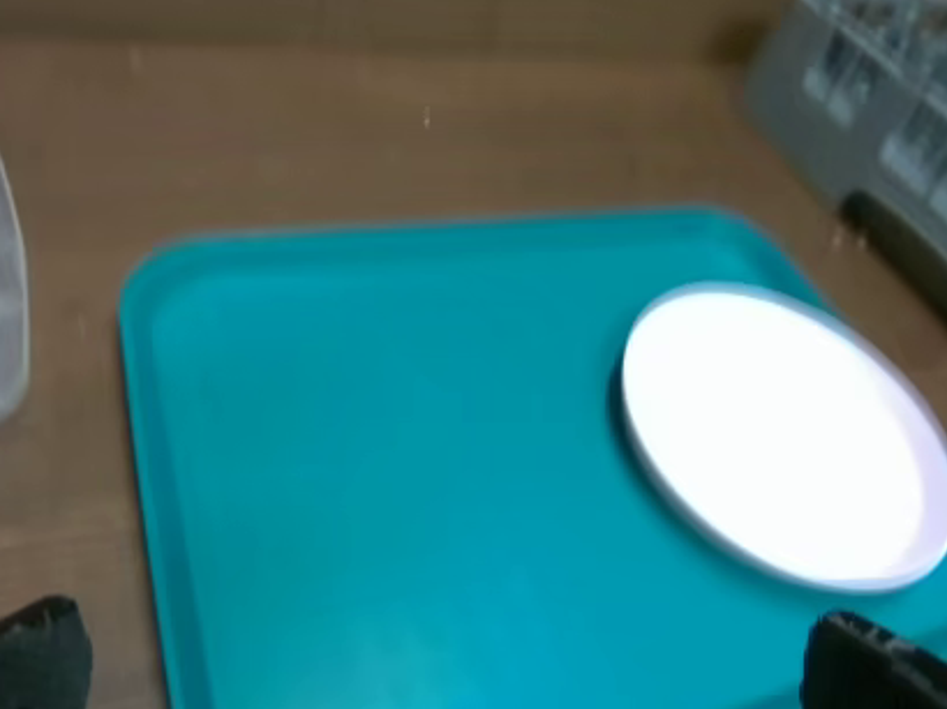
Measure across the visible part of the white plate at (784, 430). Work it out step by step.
Actual size ≈ 18.9 cm
Edges: (634, 328), (946, 551)
Size in pixels = sqrt((946 - 634)^2 + (551 - 328)^2) = 384 px
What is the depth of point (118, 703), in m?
0.263
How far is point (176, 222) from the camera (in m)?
0.418
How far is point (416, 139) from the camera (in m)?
0.519
